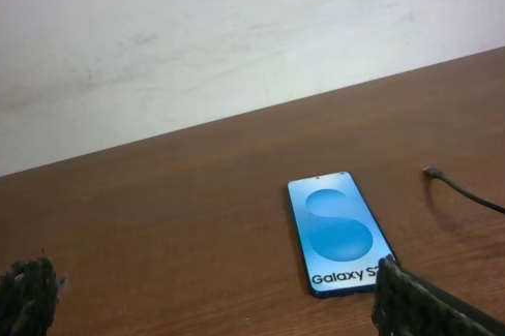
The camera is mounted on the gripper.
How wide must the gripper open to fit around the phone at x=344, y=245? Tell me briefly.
Something like 7.5 cm.
